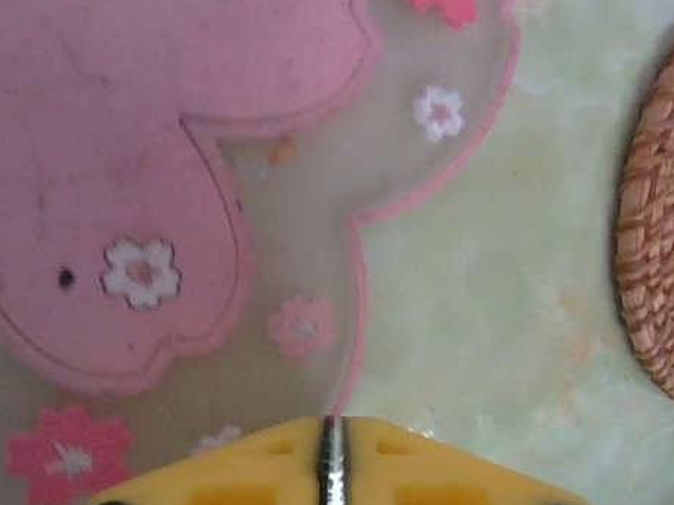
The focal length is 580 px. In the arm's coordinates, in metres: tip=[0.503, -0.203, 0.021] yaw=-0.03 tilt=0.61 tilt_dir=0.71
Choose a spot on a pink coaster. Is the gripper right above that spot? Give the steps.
Pink coaster: at (77, 65)
Where the gripper would land: (325, 400)
Offset right in the picture ≈ -0.038 m
Offset up in the picture ≈ 0.052 m
Picture right, in the arm's axes = (cos(yaw), sin(yaw)) = (cos(-0.03), sin(-0.03)) = (1.000, -0.030)
Picture up, in the arm's axes = (-sin(yaw), cos(yaw)) = (0.030, 1.000)
Move = offset right × picture right + offset up × picture up = -0.038 × (1.000, -0.030) + 0.052 × (0.030, 1.000) = (-0.036, 0.053) m
New position = tip + move = (0.503, -0.203) + (-0.036, 0.053) = (0.467, -0.150) m
Distance to move = √((-0.036)² + 0.053²) = 0.064 m
Lined up (within 0.02 m)? 0.064 ≥ 0.02, so no
